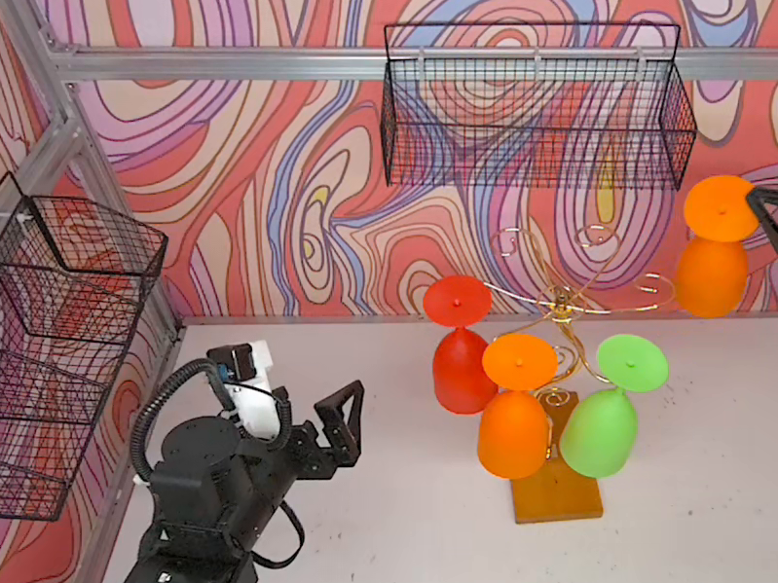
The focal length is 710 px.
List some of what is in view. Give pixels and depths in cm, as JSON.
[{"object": "red wine glass", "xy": [463, 302], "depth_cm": 78.6}]
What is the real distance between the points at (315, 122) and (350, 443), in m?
0.566
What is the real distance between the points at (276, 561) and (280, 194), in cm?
66.5
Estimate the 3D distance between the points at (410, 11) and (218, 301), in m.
0.602
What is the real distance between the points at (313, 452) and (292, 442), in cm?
2.0
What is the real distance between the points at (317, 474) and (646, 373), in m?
0.340
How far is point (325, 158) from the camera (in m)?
1.055
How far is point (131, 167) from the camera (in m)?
1.043
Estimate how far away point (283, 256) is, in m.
1.187
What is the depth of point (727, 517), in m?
0.999
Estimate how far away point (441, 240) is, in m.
1.174
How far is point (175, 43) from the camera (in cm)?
92.3
